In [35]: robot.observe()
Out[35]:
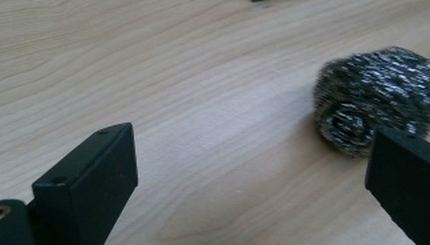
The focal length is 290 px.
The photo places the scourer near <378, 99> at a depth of 13 centimetres.
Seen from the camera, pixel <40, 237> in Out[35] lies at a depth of 6 centimetres.
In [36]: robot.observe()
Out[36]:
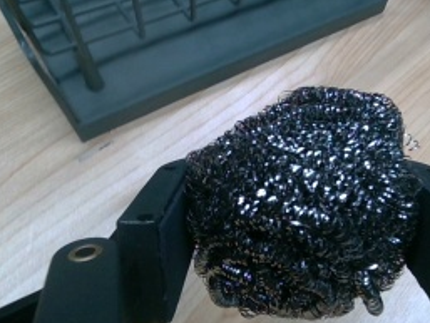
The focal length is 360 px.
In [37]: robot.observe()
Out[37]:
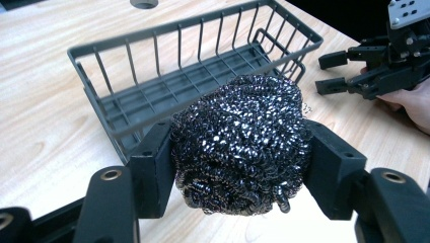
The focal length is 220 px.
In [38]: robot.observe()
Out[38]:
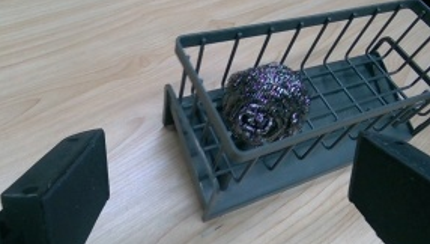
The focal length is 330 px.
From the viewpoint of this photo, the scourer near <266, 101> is 21 centimetres away.
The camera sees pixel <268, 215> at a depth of 26 centimetres.
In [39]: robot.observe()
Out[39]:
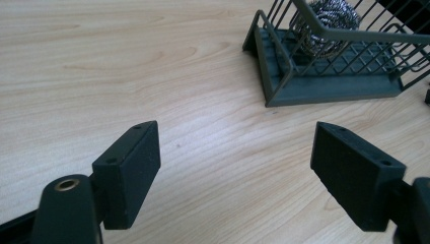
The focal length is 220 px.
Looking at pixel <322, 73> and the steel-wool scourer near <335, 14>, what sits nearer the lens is the steel-wool scourer near <335, 14>.
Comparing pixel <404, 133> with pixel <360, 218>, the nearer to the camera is pixel <360, 218>.
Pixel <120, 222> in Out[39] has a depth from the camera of 7 centimetres.
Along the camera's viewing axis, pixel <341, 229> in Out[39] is 20 centimetres out.
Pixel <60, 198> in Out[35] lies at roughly 6 centimetres from the camera.
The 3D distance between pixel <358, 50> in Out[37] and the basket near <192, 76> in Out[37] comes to 25 centimetres.
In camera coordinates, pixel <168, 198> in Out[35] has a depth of 15 centimetres.
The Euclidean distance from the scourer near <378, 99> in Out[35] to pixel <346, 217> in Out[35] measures 6 centimetres.
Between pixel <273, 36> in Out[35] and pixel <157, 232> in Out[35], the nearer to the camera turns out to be pixel <157, 232> in Out[35].
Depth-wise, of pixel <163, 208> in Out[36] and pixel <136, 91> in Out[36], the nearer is pixel <163, 208> in Out[36].
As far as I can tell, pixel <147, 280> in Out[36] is 7 centimetres from the camera.
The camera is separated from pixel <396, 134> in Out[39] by 29 centimetres.
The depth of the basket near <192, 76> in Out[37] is 27 centimetres.
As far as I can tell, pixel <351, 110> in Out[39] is 29 centimetres from the camera.
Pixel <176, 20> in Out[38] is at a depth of 37 centimetres.
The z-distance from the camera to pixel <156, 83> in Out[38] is 32 centimetres.
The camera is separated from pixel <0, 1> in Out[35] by 21 centimetres.
